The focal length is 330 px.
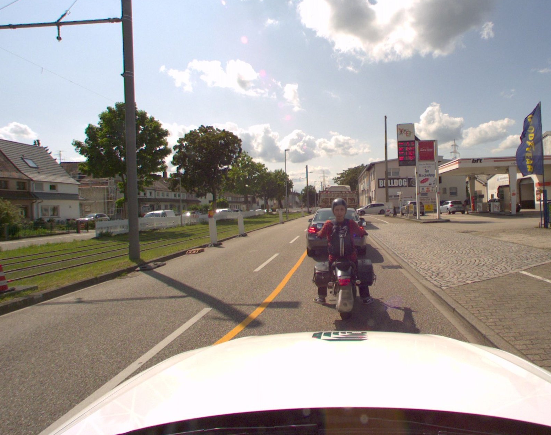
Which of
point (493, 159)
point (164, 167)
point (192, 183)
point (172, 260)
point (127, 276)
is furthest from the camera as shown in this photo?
point (192, 183)

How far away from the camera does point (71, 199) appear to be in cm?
4643

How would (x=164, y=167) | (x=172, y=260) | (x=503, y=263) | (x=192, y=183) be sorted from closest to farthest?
(x=503, y=263) → (x=172, y=260) → (x=164, y=167) → (x=192, y=183)

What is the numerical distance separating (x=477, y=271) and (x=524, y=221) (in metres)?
17.1

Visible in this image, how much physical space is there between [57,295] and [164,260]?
4.21 meters

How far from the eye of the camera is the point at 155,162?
28674 millimetres

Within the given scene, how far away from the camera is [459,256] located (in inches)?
327

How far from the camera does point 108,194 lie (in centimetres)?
5369

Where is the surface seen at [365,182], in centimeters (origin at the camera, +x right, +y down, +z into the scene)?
(1833, -685, 6453)

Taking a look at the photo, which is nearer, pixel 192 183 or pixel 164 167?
pixel 164 167

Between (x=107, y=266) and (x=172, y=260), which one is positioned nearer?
(x=107, y=266)

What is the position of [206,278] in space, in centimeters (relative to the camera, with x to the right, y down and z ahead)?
(-147, 134, 804)

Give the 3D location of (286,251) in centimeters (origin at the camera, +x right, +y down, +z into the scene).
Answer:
(48, 114, 1155)

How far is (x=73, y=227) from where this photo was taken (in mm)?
39312

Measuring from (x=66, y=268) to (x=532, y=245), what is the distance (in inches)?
543

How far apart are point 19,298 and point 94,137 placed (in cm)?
2161

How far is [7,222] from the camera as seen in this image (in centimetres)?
2818

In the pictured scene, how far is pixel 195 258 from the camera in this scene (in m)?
11.7

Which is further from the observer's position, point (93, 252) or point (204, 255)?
point (93, 252)

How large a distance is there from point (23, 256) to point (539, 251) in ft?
60.3

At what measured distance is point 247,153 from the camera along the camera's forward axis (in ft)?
203

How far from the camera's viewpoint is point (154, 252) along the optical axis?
44.4 ft

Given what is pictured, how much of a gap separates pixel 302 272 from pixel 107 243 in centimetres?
1494
